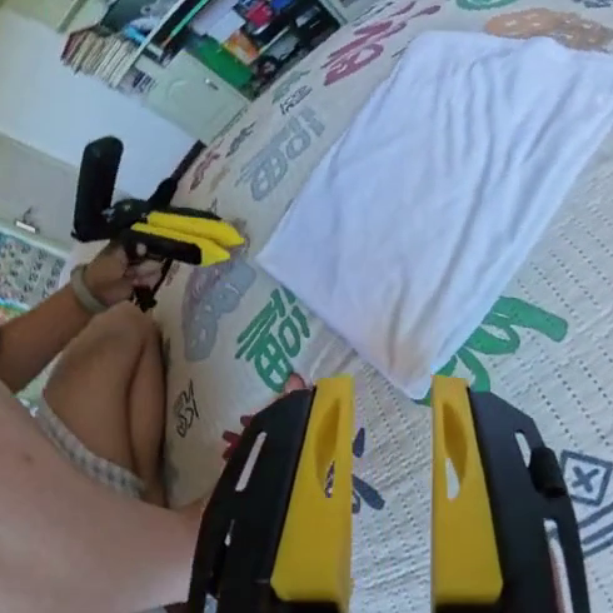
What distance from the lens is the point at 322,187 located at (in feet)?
1.14

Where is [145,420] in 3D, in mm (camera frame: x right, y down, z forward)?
(-220, 139, 437)

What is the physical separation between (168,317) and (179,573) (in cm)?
38.1

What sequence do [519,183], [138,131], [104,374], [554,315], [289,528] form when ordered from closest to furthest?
1. [289,528]
2. [554,315]
3. [519,183]
4. [104,374]
5. [138,131]

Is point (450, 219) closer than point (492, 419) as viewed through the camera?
No

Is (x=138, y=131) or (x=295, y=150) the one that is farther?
(x=138, y=131)

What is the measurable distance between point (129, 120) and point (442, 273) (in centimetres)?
268.3

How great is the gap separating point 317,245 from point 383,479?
0.20m

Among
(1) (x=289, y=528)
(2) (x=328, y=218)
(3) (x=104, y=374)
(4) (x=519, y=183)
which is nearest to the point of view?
(1) (x=289, y=528)

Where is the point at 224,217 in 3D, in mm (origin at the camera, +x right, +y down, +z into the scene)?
(-116, -125, 495)

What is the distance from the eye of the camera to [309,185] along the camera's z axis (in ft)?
1.19

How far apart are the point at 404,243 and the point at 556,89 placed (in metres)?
0.17

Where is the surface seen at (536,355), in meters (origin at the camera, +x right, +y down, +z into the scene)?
(0.112, 0.020, 0.147)

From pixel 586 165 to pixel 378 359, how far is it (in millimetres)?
180

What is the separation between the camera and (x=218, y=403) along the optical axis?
1.196 ft

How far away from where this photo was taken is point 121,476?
0.37 m

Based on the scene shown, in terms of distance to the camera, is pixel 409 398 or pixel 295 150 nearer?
pixel 409 398

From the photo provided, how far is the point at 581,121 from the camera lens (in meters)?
0.18

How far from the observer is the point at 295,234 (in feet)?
1.12

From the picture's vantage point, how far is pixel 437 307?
194 mm

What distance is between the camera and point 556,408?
129 mm

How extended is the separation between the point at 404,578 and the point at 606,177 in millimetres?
263

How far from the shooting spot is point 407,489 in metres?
0.17
